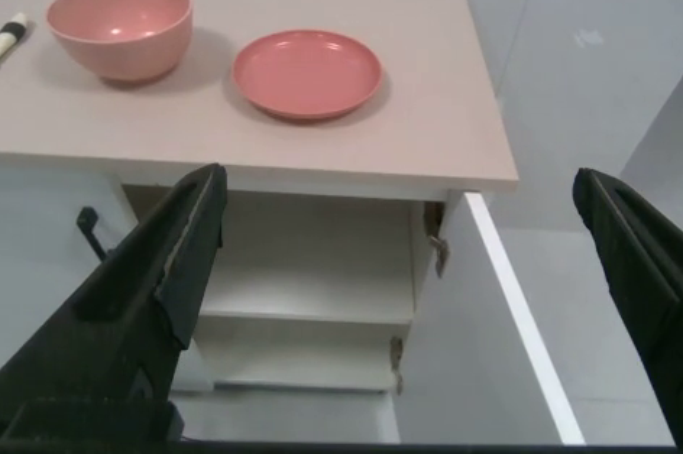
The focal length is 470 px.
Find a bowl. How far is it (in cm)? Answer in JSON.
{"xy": [119, 26], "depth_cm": 54.9}
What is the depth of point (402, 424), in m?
0.878
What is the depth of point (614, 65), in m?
1.034
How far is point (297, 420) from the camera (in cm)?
101.9
